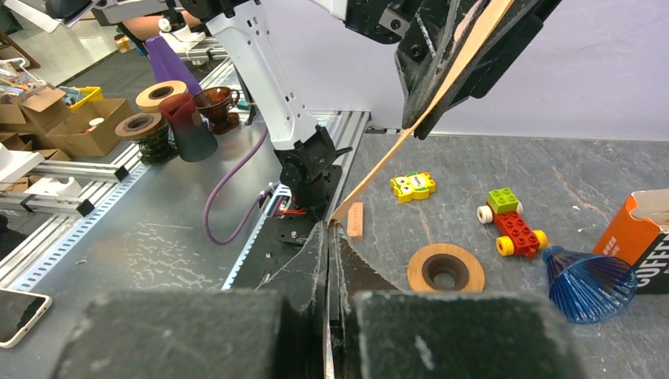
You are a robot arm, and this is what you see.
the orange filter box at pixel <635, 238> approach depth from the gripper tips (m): 0.110
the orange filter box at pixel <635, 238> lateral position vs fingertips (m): right by 0.330
